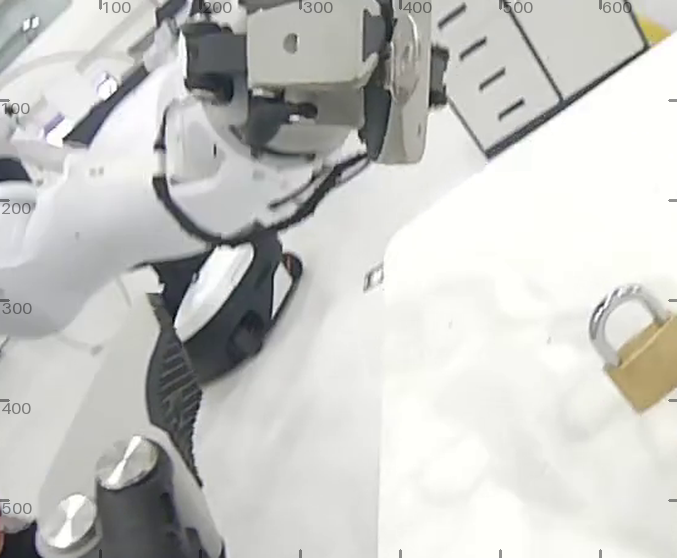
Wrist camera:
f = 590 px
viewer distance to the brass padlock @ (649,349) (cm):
25.2
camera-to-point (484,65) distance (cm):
204.0
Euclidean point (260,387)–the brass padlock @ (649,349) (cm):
204.4
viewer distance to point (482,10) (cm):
195.5
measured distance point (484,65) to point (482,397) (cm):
193.8
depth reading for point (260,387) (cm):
222.0
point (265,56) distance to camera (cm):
15.8
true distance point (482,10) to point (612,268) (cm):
189.0
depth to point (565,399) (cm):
30.4
